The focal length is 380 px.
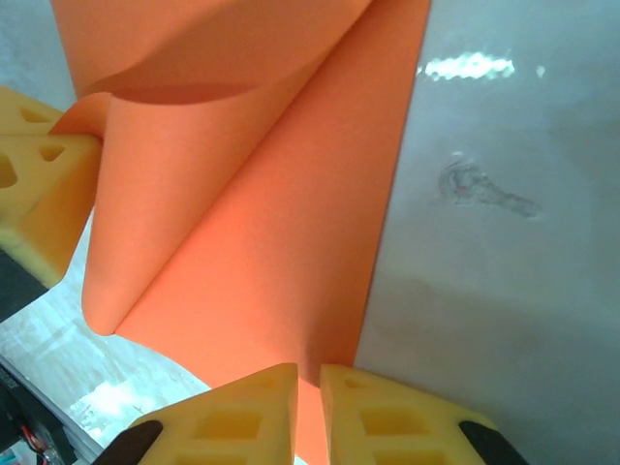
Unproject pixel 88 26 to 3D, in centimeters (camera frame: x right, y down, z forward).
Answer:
(-5.1, -4.8, 8.6)

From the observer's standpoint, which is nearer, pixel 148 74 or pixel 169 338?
pixel 148 74

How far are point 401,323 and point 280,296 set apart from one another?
0.028 m

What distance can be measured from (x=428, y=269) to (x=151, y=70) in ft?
0.227

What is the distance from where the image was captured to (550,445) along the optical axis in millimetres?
63

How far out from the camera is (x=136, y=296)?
0.365 ft

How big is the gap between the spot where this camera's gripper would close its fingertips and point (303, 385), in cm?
0.4

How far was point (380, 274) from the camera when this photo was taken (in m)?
0.070

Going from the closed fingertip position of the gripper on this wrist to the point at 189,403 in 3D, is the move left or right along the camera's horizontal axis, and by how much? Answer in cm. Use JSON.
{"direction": "left", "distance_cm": 2.3}

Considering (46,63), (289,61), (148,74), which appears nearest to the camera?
(289,61)

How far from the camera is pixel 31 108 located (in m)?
0.092

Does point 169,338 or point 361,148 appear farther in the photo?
point 169,338

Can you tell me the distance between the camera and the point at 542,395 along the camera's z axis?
0.198 feet

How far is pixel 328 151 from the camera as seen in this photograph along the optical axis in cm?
6.5

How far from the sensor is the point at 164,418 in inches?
2.54

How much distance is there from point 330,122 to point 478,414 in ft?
0.184

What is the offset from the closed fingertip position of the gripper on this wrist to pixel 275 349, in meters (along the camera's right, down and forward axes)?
(-0.009, -0.007, 0.002)

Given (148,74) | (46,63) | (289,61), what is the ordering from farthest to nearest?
(46,63) > (148,74) > (289,61)

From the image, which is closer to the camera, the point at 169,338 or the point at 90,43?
the point at 90,43

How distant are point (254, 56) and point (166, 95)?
0.083 ft

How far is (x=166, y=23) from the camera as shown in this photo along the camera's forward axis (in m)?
0.072

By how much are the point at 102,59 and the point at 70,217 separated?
0.038m

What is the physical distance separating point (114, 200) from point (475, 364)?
0.256 ft

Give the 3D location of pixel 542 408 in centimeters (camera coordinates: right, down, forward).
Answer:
(3.8, 2.8, 6.1)

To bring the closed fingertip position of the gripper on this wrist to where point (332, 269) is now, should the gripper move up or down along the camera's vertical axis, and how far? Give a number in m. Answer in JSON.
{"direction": "up", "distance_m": 0.029}

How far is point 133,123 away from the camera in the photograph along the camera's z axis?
0.220 ft

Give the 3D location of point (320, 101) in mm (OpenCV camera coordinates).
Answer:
(2, -22, 62)
